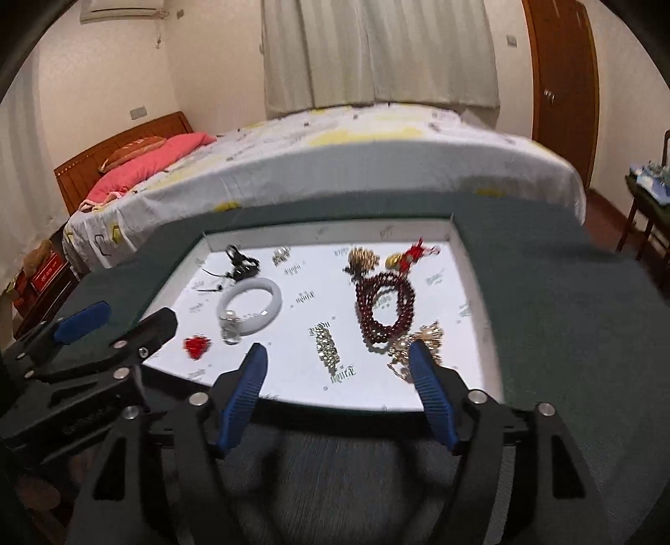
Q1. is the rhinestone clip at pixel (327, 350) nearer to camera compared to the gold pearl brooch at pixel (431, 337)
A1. no

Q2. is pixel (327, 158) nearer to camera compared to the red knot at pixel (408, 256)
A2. no

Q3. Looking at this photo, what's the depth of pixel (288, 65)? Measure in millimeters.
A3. I'd say 1292 millimeters.

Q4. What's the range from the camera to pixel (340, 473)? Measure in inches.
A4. The camera is 4.9 inches from pixel (340, 473).

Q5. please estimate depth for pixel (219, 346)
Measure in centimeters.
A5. It's about 21.2 centimeters away.

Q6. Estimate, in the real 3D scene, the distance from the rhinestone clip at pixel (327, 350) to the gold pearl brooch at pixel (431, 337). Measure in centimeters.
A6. ~8.0 centimeters

